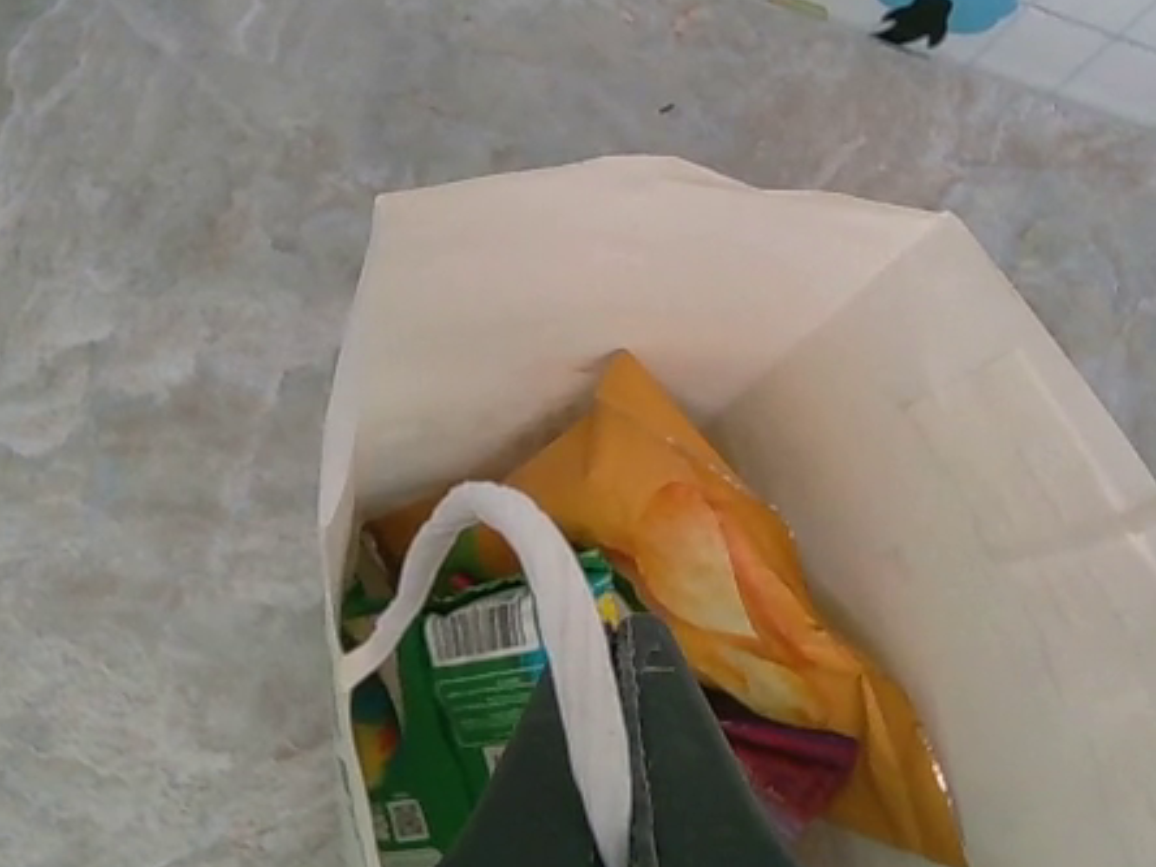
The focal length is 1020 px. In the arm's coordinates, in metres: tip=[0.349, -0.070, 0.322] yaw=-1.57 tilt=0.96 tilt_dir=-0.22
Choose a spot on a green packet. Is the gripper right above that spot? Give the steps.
Green packet: pixel (454, 678)
Where the gripper would land: (386, 757)
Error right in the picture ≈ 0.015 m
Error up in the picture ≈ 0.020 m
Picture right, in the arm's axes = (cos(yaw), sin(yaw)) = (cos(-1.57), sin(-1.57)) = (0.001, -1.000)
Picture up, in the arm's axes = (-sin(yaw), cos(yaw)) = (1.000, 0.001)
Move = error right × picture right + error up × picture up = 0.015 × (0.001, -1.000) + 0.020 × (1.000, 0.001) = (0.020, -0.015) m
Goal = tip + move = (0.349, -0.070) + (0.020, -0.015) = (0.369, -0.085) m
Length of the move = √(0.020² + (-0.015)²) = 0.025 m
Lined up (within 0.02 m)? 0.025 ≥ 0.02, so no
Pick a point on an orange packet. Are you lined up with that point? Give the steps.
Orange packet: pixel (722, 587)
Where the gripper would land: (386, 757)
Error right in the picture ≈ 0.075 m
Error up in the picture ≈ 0.039 m
Picture right, in the arm's axes = (cos(yaw), sin(yaw)) = (cos(-1.57), sin(-1.57)) = (0.001, -1.000)
Picture up, in the arm's axes = (-sin(yaw), cos(yaw)) = (1.000, 0.001)
Move = error right × picture right + error up × picture up = 0.075 × (0.001, -1.000) + 0.039 × (1.000, 0.001) = (0.039, -0.075) m
Goal = tip + move = (0.349, -0.070) + (0.039, -0.075) = (0.388, -0.145) m
Length of the move = √(0.039² + (-0.075)²) = 0.085 m
Lined up (within 0.02 m)? 0.085 ≥ 0.02, so no
